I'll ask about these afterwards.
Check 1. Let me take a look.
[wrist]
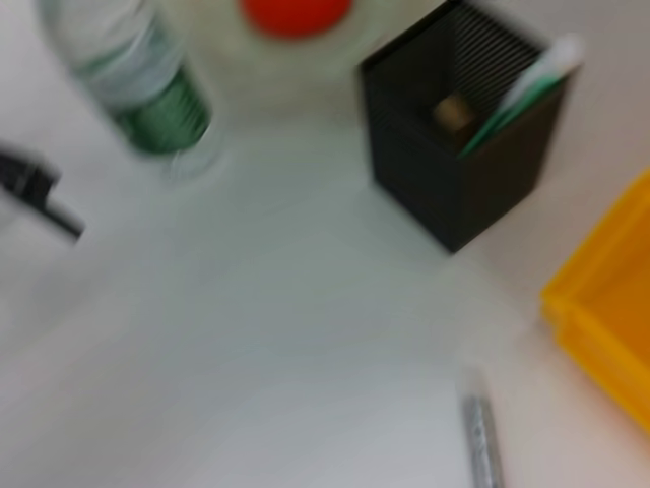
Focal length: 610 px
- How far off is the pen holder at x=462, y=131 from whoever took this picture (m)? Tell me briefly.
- It's about 0.361 metres away.
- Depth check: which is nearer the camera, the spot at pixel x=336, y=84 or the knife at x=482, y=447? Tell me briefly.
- The knife at x=482, y=447 is nearer.
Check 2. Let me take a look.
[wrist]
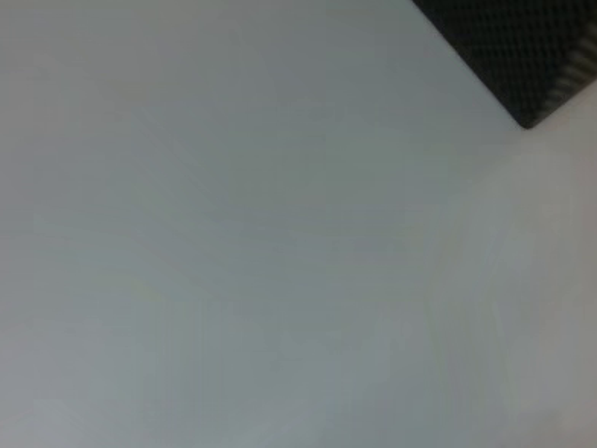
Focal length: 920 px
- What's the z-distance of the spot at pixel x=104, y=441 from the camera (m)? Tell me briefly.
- Around 0.195 metres.
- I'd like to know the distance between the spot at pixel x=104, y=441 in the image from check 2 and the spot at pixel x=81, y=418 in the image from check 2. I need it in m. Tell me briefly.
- About 0.007 metres apart.
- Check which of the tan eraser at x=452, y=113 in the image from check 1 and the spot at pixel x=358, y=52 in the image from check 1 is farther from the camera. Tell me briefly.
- The spot at pixel x=358, y=52 in the image from check 1 is deeper.
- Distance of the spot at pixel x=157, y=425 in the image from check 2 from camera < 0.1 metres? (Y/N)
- N
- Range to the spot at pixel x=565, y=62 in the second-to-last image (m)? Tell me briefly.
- I'd say 0.273 metres.
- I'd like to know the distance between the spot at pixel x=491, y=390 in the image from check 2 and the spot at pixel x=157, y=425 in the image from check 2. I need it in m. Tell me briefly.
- 0.071 metres or so.
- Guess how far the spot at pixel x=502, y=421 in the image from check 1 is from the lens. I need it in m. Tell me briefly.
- Roughly 0.316 metres.
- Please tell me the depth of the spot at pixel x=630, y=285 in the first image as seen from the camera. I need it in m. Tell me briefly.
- Maybe 0.335 metres.
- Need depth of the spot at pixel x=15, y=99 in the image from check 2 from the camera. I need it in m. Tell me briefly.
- Close to 0.214 metres.
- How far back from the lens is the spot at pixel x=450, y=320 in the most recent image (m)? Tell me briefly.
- It's roughly 0.197 metres from the lens.
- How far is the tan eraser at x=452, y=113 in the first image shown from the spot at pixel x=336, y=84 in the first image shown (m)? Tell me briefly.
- My estimate is 0.091 metres.
